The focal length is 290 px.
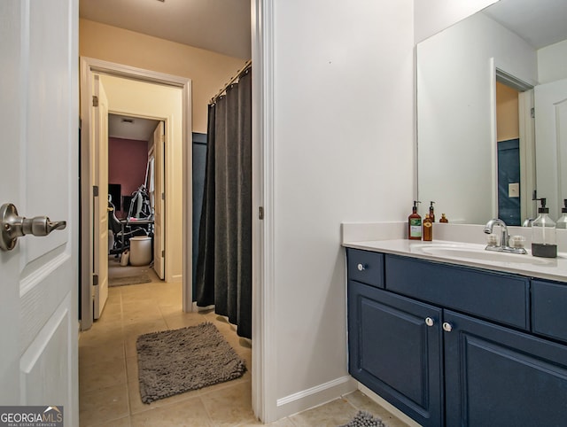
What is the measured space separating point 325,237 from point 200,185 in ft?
5.85

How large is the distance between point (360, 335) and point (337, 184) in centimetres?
78

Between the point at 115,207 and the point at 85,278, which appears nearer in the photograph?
the point at 85,278

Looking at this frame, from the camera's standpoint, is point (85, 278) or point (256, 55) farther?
point (85, 278)

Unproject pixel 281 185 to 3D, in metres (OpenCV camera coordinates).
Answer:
(-0.01, -0.13, 1.35)

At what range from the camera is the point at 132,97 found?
372 centimetres

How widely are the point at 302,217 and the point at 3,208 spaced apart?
3.68 ft

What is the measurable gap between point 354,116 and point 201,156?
178 cm

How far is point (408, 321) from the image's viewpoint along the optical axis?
1214 millimetres

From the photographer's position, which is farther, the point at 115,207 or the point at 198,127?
the point at 115,207

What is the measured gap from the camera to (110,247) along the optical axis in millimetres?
5461

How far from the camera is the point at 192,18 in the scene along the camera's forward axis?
2.45 meters

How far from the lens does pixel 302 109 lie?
4.65 ft

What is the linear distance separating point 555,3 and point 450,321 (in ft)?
4.94

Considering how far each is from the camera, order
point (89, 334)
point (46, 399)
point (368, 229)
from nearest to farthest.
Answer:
point (46, 399), point (368, 229), point (89, 334)

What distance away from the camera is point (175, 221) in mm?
3682

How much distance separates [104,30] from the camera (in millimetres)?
2506

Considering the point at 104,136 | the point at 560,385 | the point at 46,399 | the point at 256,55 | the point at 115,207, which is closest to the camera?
the point at 46,399

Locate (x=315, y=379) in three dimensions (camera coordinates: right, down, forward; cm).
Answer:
(16, 83, 144)

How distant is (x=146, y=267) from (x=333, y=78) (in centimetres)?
439

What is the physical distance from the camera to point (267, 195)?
1.31 m

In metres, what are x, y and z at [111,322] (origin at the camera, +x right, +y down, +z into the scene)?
(-1.50, 0.94, 2.50)

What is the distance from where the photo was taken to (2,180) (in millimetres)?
404
